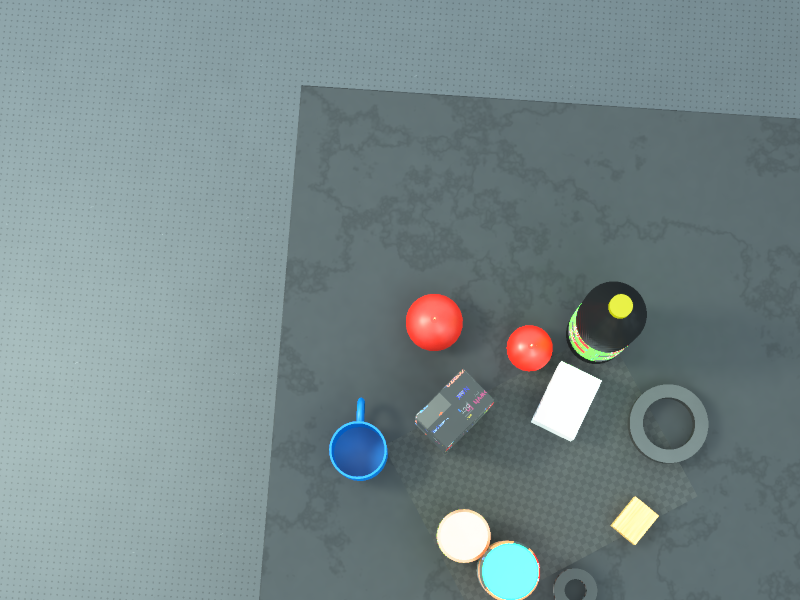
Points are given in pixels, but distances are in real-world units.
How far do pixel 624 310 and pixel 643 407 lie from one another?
311 millimetres

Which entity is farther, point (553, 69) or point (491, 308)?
point (553, 69)

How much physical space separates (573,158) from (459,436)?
48.0cm

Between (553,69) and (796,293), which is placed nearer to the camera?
(796,293)

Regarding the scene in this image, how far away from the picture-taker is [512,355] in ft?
7.912

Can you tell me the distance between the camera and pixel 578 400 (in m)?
2.393

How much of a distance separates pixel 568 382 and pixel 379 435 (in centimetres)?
28.4

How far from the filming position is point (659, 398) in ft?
7.953

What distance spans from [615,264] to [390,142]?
384 millimetres

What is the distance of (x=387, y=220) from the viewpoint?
2490mm

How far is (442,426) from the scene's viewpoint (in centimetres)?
228.8

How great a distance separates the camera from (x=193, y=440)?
120.11 inches

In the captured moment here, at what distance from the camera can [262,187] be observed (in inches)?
122.71

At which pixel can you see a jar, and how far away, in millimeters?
(508, 570), 2286 millimeters

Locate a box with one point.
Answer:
[453,411]

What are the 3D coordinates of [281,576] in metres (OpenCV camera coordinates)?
(-0.172, 0.402, 2.417)

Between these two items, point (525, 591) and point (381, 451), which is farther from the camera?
point (381, 451)

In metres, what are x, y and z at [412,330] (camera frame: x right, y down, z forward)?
(0.018, 0.044, 2.405)

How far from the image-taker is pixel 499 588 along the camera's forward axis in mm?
2282
